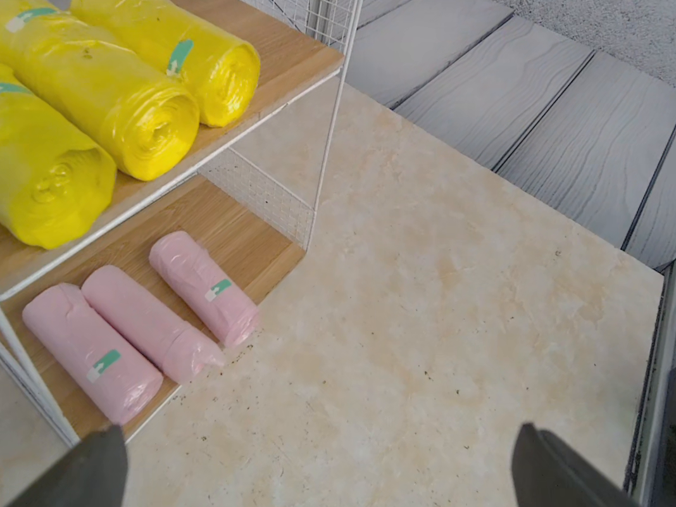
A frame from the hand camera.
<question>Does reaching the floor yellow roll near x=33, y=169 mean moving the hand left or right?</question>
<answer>left</answer>
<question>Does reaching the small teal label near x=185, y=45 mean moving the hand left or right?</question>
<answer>left</answer>
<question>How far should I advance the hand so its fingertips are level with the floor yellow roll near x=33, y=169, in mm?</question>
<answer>~100 mm</answer>
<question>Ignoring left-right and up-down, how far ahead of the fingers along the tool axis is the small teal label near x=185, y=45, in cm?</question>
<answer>~20.1 cm</answer>
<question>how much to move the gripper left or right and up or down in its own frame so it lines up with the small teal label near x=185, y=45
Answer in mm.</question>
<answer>left 72 mm; up 52 mm</answer>
